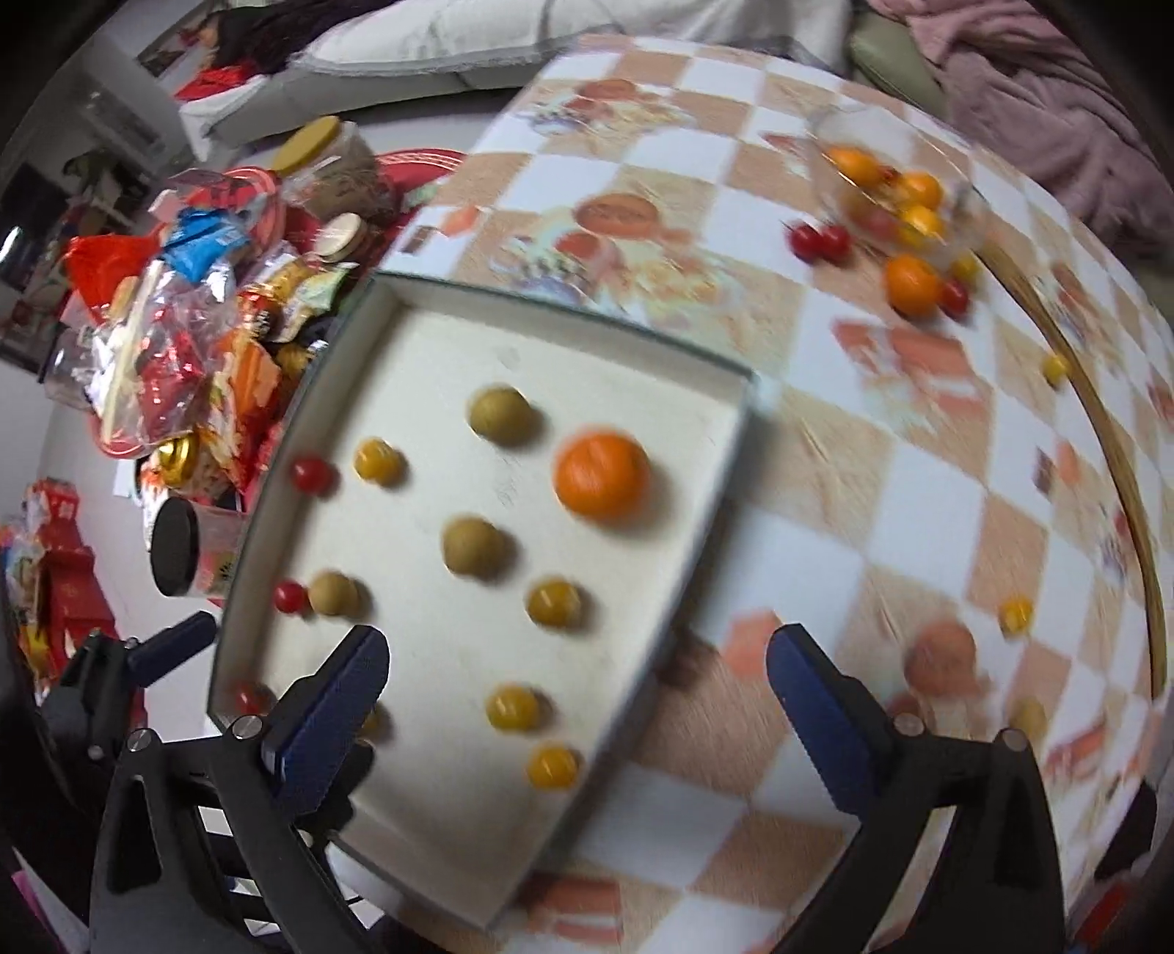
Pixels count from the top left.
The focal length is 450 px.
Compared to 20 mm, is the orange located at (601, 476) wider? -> Yes
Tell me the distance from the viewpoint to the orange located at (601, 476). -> About 6.6 in
